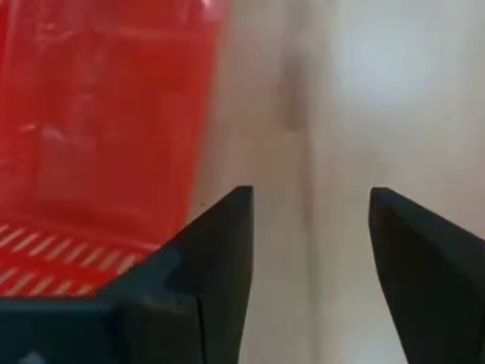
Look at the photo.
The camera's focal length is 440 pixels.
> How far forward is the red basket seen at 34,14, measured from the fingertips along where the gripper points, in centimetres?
10.0
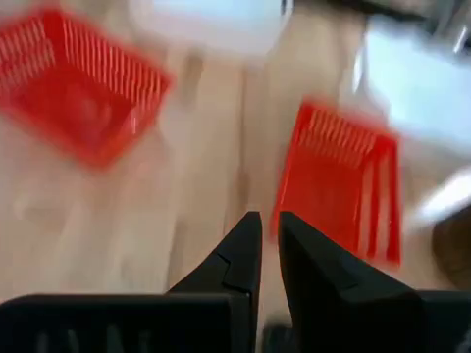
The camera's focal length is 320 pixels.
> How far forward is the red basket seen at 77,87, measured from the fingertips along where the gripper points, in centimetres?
22.4
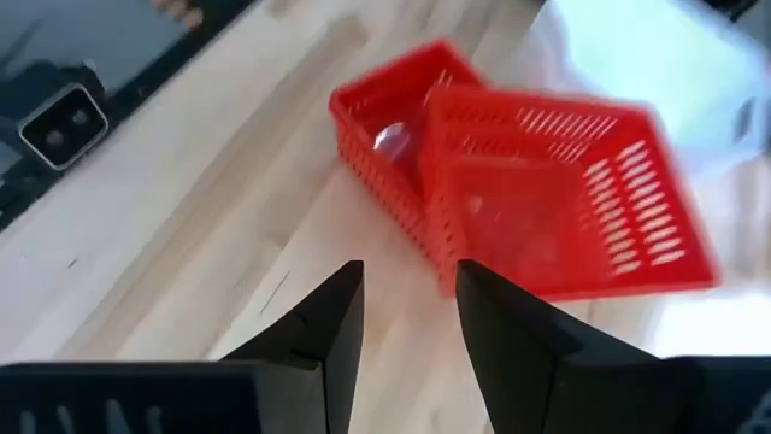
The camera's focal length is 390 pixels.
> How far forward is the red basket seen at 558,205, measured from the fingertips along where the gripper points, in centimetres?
19.7
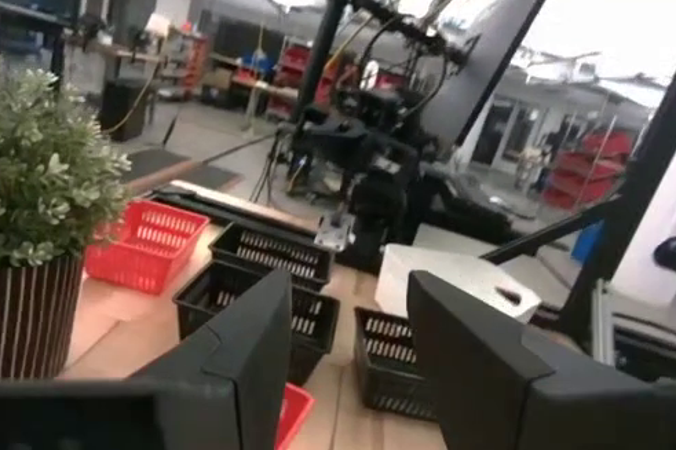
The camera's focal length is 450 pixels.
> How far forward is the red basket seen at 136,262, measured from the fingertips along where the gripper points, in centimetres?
31.9
